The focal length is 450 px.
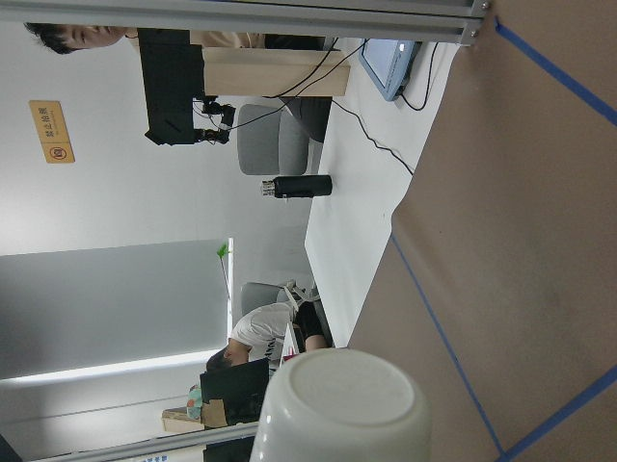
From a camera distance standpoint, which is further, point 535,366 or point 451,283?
point 451,283

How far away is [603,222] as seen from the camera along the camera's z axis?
404 millimetres

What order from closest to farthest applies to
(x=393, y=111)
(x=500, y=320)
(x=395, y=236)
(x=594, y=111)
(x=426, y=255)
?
(x=594, y=111)
(x=500, y=320)
(x=426, y=255)
(x=395, y=236)
(x=393, y=111)

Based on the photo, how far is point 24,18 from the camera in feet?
1.37

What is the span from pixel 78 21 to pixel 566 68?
1.551 ft

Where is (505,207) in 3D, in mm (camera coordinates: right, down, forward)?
(231, -26, 526)

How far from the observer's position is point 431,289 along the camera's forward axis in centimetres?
70.3

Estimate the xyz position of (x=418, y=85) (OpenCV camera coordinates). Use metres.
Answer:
(0.218, -0.289, 0.891)

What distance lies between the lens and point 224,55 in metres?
1.16

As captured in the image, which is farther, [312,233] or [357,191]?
[312,233]

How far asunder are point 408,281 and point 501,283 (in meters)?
0.25

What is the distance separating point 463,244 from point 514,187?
0.414 ft

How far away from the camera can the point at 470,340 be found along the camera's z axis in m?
0.61

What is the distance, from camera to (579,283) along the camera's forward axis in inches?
17.03

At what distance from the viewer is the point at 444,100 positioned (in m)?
0.63

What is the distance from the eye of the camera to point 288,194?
1.43 metres

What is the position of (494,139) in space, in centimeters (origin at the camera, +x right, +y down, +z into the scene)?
(22.2, -10.9, 53.6)

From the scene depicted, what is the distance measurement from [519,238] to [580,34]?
21.5 centimetres

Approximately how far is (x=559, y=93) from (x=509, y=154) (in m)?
0.09

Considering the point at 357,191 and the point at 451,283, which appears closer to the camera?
the point at 451,283

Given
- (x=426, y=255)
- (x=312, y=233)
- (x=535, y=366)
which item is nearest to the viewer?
(x=535, y=366)

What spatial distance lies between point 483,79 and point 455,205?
16.9 centimetres

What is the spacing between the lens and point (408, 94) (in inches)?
36.88
